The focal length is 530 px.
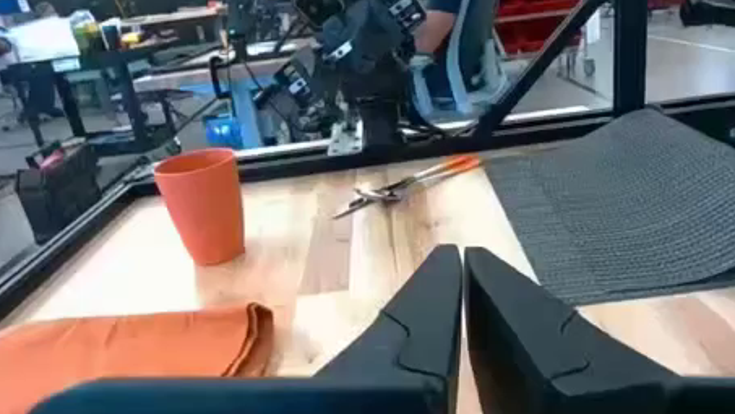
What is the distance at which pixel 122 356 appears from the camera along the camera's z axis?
40.4 centimetres

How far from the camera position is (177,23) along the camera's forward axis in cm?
354.5

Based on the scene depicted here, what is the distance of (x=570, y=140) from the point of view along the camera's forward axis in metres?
0.75

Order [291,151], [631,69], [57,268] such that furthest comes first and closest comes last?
1. [291,151]
2. [631,69]
3. [57,268]

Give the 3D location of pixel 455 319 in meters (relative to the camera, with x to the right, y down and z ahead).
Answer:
(0.012, 0.016, 0.073)

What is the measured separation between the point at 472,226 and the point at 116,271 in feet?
1.21

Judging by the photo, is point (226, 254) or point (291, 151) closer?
point (226, 254)

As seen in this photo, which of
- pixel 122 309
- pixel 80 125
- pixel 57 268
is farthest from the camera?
pixel 80 125

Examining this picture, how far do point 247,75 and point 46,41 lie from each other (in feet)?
7.52

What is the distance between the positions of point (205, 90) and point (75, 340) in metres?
2.06

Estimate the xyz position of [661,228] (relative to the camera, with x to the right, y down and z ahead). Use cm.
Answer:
(27.0, 2.0, 46.0)

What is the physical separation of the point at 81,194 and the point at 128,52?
100.5cm

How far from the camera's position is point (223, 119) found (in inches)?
101.49

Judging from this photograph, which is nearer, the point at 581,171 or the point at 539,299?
the point at 539,299

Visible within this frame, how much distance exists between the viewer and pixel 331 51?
582 mm

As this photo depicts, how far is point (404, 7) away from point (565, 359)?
1.862ft

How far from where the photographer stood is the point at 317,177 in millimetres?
756

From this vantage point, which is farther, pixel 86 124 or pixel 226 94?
pixel 86 124

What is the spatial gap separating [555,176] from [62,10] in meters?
4.04

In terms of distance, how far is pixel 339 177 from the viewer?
74.1cm

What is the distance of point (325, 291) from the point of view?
1.540 feet

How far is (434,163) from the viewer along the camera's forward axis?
732 mm

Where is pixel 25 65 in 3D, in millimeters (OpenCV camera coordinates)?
(-2351, -980, 3789)
